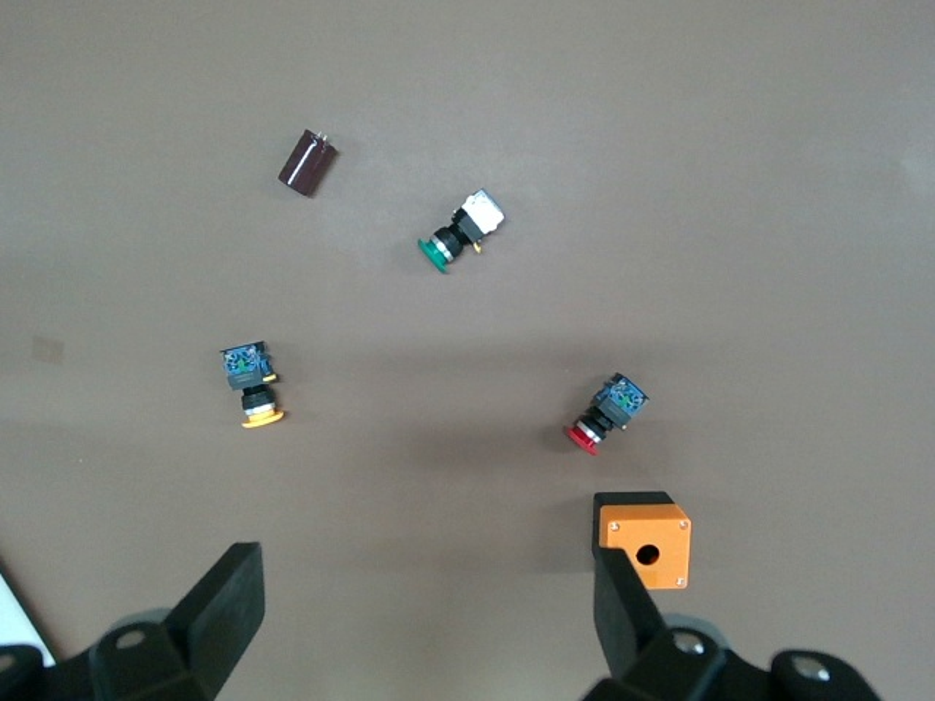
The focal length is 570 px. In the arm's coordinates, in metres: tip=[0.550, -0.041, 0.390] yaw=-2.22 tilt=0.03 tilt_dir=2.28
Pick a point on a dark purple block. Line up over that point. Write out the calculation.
Dark purple block: pixel (313, 154)
Spot straight below the gripper: (458, 354)
Gap right in the picture ≈ -0.124 m
Gap up in the picture ≈ 0.185 m
Picture right, in the arm's axes = (cos(yaw), sin(yaw)) = (cos(-2.22), sin(-2.22)) = (-0.605, -0.797)
Picture up, in the arm's axes = (-sin(yaw), cos(yaw)) = (0.797, -0.605)
Move = gap right × picture right + gap up × picture up = -0.124 × (-0.605, -0.797) + 0.185 × (0.797, -0.605) = (0.222, -0.013) m
Target = tip + move = (0.550, -0.041) + (0.222, -0.013) = (0.772, -0.054) m
Length of the move = √(0.222² + (-0.013)²) = 0.222 m
Lined up already (within 0.02 m)? 0.222 ≥ 0.02, so no
